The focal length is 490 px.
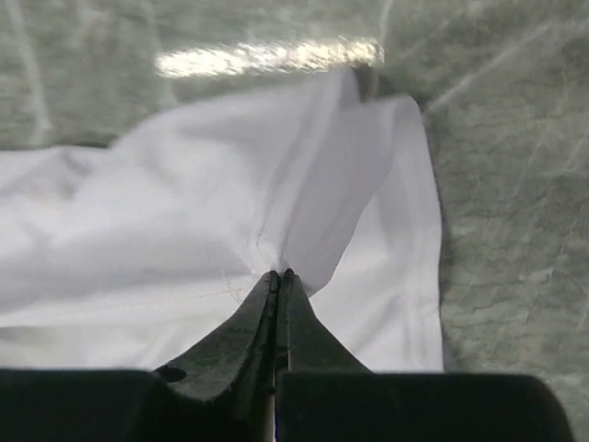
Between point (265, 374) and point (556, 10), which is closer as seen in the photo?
point (265, 374)

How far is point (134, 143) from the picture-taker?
32.3 centimetres

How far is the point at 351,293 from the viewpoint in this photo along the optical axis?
28.8 centimetres

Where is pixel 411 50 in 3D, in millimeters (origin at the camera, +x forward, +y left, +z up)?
(251, -60, 88)

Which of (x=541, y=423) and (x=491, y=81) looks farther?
(x=491, y=81)

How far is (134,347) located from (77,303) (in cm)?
5.2

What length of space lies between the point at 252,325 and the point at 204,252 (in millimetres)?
216

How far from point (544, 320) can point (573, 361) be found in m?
0.029

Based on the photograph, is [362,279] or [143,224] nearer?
[362,279]

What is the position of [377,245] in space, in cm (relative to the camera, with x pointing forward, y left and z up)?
(28.3, -4.8, -1.4)

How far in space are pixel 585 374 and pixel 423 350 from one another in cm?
9.0

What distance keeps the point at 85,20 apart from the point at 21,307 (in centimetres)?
21.6

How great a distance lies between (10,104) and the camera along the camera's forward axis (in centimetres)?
36.1

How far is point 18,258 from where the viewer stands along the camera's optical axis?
36.0 cm

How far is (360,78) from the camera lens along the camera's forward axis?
0.867 feet

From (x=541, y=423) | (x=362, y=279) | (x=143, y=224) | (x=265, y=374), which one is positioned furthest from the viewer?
(x=143, y=224)

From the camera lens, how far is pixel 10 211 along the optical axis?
1.153ft

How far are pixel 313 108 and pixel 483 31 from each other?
94 mm

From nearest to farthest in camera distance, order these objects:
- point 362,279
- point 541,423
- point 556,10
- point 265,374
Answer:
point 541,423 < point 265,374 < point 556,10 < point 362,279

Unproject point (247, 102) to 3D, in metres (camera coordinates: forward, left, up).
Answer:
(0.290, 0.028, 0.070)

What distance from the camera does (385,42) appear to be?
25.4 cm

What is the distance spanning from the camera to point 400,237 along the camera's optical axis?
0.916 ft

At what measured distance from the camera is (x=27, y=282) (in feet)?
1.192
